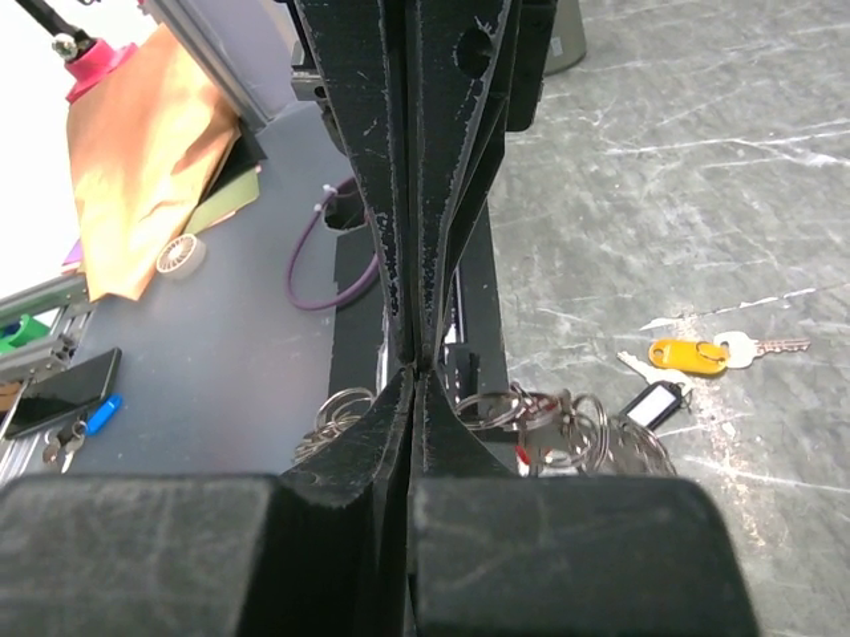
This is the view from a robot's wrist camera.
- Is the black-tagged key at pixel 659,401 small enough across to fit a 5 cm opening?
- Yes
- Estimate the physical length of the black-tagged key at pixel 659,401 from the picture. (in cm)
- 3.7 cm
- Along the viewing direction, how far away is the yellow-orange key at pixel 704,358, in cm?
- 34.0 cm
